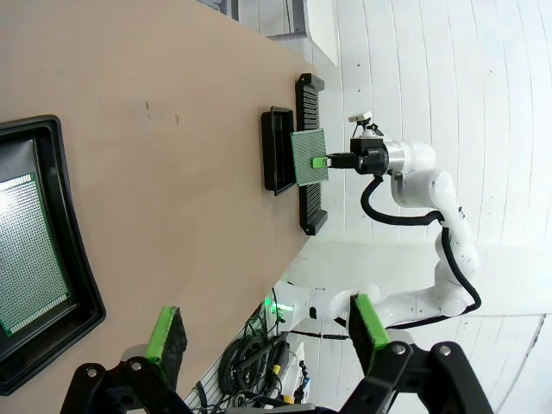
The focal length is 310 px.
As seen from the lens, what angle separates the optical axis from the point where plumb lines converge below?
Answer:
69°.
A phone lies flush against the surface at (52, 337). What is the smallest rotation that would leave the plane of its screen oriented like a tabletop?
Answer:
71°.
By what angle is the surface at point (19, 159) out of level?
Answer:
1°.
